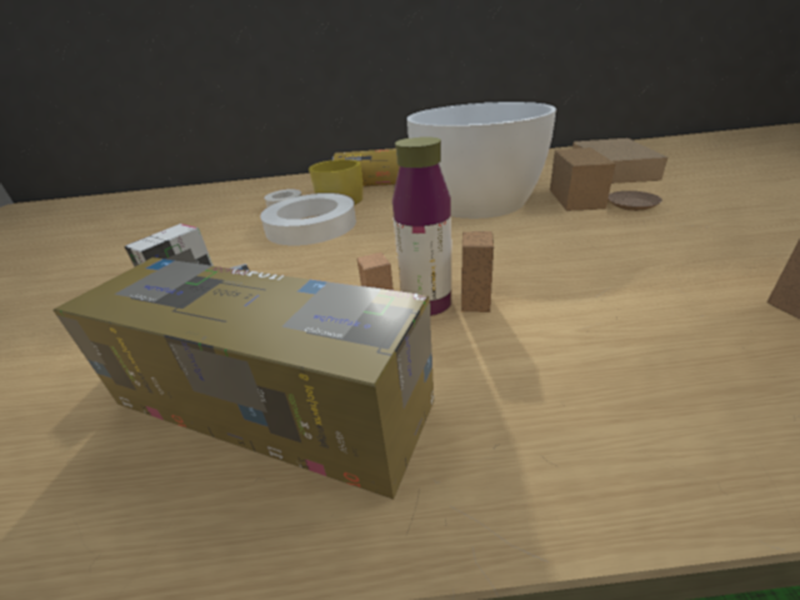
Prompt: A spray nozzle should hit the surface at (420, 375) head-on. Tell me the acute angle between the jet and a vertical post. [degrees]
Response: 90

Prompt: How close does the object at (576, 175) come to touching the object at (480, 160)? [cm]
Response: 2.0

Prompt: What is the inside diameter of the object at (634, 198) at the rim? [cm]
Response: 5.5

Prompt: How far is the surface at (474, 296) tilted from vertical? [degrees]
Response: 0

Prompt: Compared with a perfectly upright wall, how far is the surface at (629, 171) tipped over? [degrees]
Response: 0

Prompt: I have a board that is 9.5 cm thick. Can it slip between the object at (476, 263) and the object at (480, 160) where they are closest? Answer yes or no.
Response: yes

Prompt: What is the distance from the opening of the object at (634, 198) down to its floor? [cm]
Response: 0.7

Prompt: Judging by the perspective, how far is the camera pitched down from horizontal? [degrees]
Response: 33

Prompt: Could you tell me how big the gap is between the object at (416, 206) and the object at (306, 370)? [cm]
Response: 8.1

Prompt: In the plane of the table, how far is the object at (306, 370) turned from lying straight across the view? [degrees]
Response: 22

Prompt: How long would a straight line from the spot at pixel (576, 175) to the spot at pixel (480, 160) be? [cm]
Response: 12.1

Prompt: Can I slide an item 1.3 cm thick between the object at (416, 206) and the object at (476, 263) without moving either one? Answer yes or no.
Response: no

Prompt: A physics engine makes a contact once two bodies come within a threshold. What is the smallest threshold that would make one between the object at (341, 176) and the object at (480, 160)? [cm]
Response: 7.9

